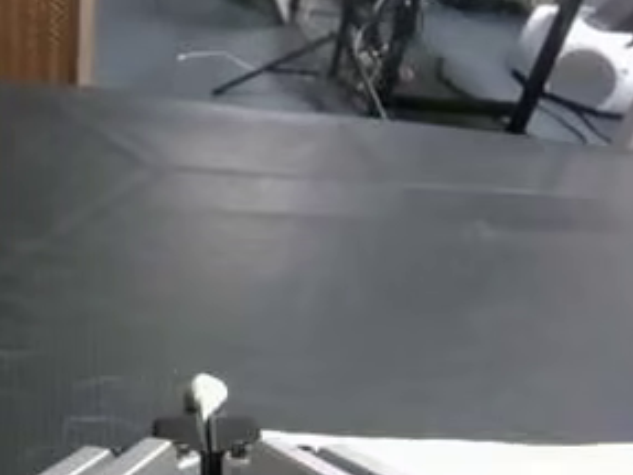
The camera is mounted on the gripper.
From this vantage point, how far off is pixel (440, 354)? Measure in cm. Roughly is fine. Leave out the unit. 28
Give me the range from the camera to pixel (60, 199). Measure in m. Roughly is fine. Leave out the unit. 0.30
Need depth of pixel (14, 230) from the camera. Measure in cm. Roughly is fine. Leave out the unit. 27
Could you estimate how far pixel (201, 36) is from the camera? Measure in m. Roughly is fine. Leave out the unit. 2.70
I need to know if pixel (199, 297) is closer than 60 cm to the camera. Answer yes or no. Yes
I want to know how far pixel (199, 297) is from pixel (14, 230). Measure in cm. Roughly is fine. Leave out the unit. 8
